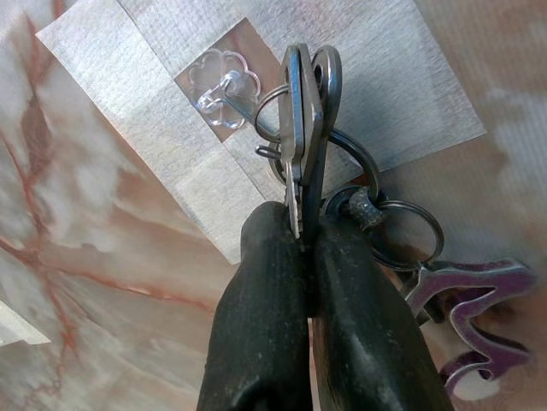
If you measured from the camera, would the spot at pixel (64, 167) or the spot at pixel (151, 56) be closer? The spot at pixel (151, 56).
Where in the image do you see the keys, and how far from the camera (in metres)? (302, 129), 0.09 m
